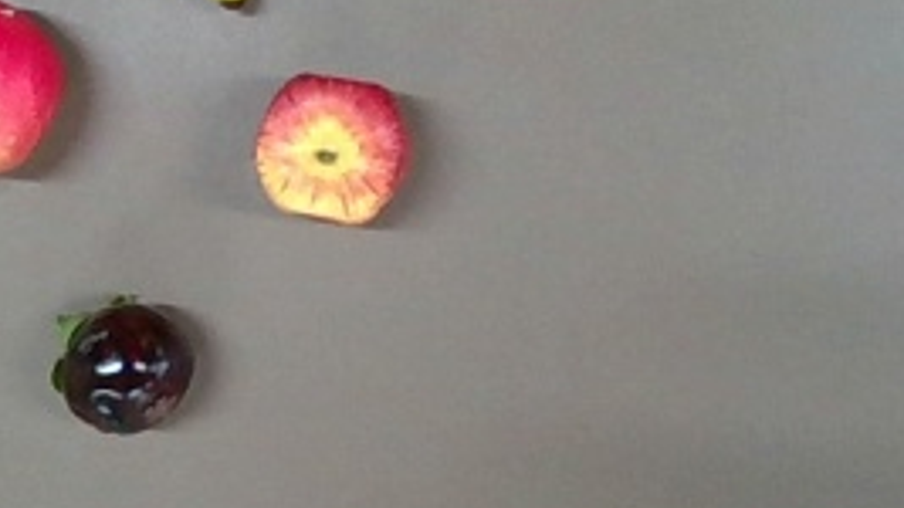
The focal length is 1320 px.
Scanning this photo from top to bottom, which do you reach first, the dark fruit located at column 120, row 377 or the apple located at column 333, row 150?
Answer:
the apple
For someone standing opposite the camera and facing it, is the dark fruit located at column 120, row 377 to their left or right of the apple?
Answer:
right
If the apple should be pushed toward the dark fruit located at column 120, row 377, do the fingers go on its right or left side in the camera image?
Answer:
right
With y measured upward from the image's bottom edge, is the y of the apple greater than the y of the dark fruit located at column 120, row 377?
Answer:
yes
